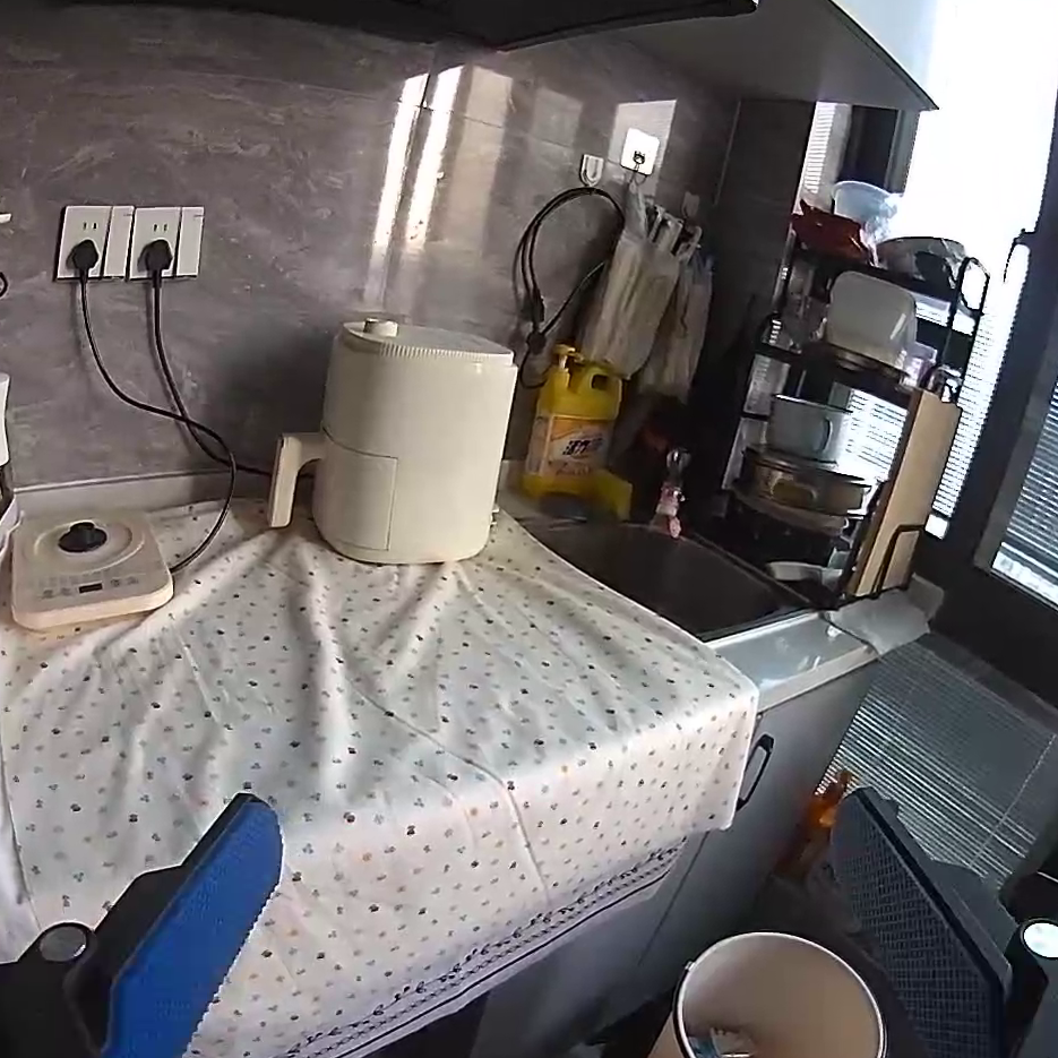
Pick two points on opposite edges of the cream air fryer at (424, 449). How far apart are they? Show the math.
True size ~ 21.2 cm
Opposite edges: (320, 430), (500, 464)
Apparent size = sqrt((500 - 320)**2 + (464 - 430)**2) = 183 px
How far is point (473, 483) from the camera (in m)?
0.787
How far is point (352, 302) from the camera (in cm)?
83.2
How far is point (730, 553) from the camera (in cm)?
105.9
